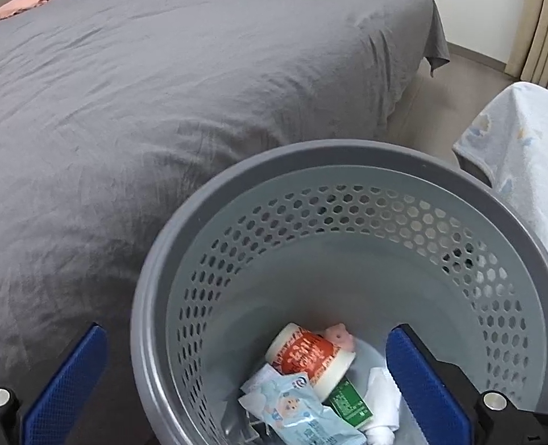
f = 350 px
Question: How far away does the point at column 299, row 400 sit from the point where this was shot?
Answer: ~303 mm

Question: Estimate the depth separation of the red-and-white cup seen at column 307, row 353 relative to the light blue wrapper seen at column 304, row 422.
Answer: ~54 mm

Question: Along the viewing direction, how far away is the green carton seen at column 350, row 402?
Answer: ~325 mm

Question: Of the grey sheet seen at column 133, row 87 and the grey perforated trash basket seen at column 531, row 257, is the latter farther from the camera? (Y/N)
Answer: N

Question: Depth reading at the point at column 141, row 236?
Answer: ~242 mm

